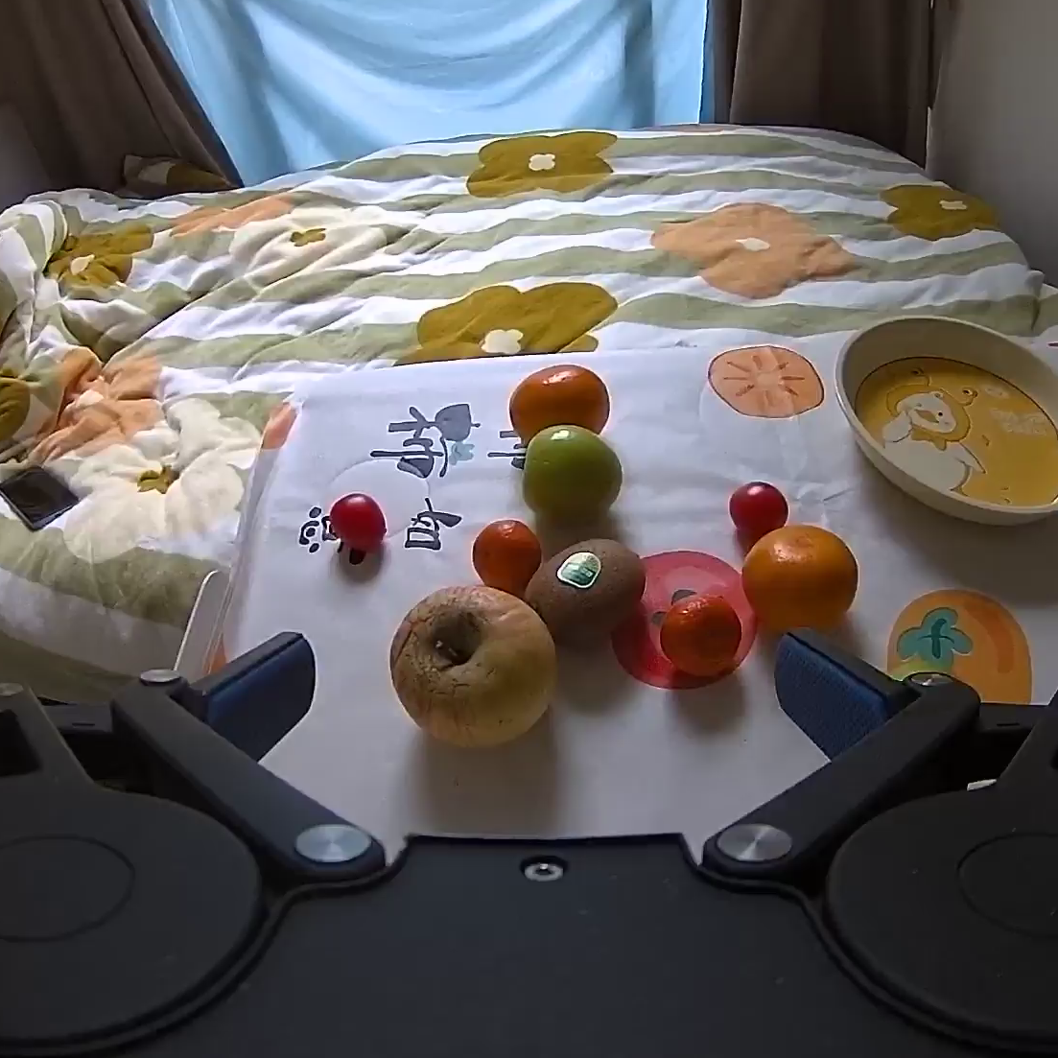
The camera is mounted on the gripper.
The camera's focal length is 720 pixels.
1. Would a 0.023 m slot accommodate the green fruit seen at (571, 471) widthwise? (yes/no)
no
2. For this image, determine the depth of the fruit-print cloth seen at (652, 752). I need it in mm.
314 mm
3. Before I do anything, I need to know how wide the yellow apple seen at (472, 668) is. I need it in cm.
7.2 cm
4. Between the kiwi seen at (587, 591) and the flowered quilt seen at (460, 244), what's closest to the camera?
the kiwi
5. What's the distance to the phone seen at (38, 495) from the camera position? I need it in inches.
30.0 in
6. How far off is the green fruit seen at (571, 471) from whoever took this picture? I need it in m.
0.391 m
